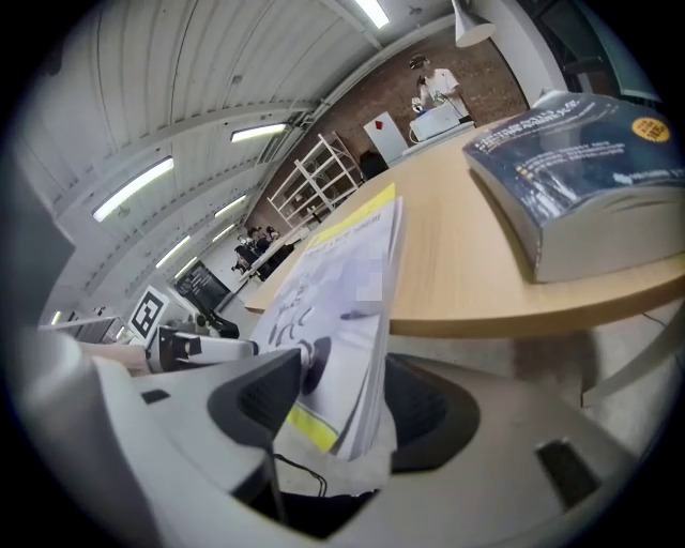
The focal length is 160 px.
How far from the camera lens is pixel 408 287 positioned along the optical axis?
0.117 m

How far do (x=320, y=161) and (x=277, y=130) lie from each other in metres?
1.600

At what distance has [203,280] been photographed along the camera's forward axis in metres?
5.361

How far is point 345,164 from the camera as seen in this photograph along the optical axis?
3662 mm

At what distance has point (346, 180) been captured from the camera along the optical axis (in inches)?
155.96

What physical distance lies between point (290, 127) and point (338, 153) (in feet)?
4.302

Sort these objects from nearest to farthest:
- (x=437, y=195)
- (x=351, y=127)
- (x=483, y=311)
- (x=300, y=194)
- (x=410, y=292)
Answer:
(x=483, y=311), (x=410, y=292), (x=437, y=195), (x=351, y=127), (x=300, y=194)

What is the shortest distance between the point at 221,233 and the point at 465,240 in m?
7.190

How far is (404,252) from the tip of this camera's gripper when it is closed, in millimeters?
112

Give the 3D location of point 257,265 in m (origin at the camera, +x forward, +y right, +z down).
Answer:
(1.449, -0.813, -0.056)

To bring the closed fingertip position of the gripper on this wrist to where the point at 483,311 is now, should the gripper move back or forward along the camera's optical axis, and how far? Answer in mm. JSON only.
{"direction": "back", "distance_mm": 40}

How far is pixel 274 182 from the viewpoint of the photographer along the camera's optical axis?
16.851ft

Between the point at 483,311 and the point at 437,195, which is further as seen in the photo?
the point at 437,195

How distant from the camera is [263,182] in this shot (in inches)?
202.16

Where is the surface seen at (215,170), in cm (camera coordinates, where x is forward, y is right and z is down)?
(269.7, -282.1, -227.0)

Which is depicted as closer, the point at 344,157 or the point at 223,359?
the point at 223,359

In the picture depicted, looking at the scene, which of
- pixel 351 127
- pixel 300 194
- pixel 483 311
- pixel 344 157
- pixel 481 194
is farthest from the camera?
pixel 300 194

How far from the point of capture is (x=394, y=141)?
7.881ft

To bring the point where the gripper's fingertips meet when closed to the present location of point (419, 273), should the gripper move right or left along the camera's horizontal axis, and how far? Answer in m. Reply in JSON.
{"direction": "right", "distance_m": 0.069}

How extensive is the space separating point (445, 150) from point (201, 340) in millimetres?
782

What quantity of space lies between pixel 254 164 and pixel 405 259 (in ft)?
16.794

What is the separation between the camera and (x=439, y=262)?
0.114m

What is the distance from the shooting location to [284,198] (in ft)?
16.783

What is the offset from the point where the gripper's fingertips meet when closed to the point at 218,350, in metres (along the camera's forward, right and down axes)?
(0.039, -0.132, 0.037)

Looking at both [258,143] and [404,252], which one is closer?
[404,252]

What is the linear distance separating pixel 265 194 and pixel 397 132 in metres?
5.346

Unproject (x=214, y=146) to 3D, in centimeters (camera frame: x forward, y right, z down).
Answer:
(198.4, -228.5, -226.7)
